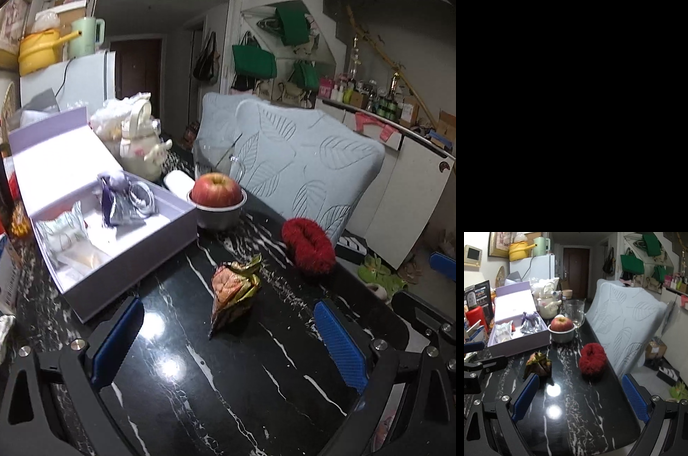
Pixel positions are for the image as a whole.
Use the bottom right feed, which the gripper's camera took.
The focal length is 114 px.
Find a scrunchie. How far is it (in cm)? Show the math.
Location: (592, 361)
Edges: (580, 357), (607, 360)
Apparent size = sqrt((607 - 580)^2 + (360 - 357)^2) = 27 px
Real size: about 6.8 cm
Depth = focal length * real size / apparent size = 114 * 6.8 / 27 = 28.7 cm
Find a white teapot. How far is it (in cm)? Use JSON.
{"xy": [547, 304], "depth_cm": 51.4}
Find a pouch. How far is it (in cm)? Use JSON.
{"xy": [538, 364], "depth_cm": 24.2}
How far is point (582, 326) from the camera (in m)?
0.515
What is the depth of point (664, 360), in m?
1.284
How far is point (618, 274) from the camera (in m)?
1.676
